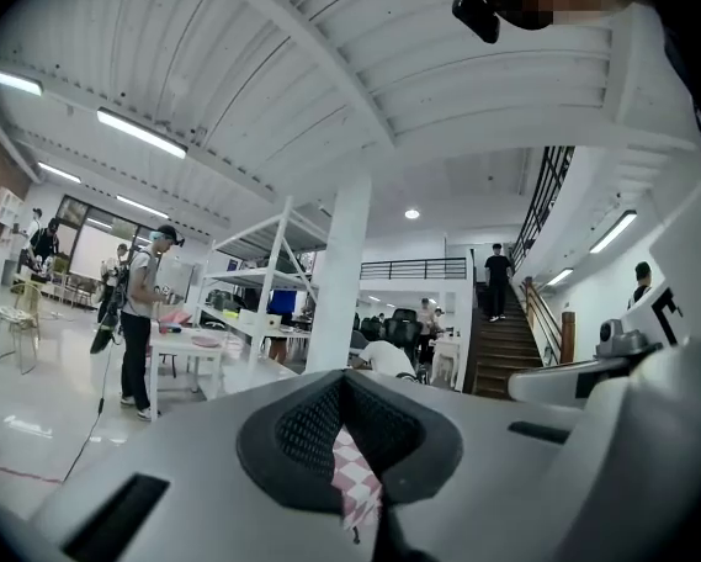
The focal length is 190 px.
Given the surface at (476,359) and the surface at (303,137), return the one closer to the camera.
[1] the surface at (476,359)
[2] the surface at (303,137)
2

I'd like to know which is nearer the camera: the surface at (407,325) or the surface at (333,280).
[1] the surface at (407,325)
[2] the surface at (333,280)
2

How do the surface at (249,132) and the surface at (217,179) compare, which is closer to the camera?
[1] the surface at (217,179)
[2] the surface at (249,132)
2

How far does the surface at (293,165) sit from the surface at (303,137)?
[1] 209 cm
[2] 48 cm
[3] 100 cm
[4] 23 cm
2

Where along the depth axis is the surface at (293,165), counting from the camera?
[1] 202 cm
[2] 365 cm
1

How far off is the surface at (476,359) from the surface at (217,179)?
[1] 233 cm
[2] 117 cm
[3] 465 cm
[4] 926 cm
3

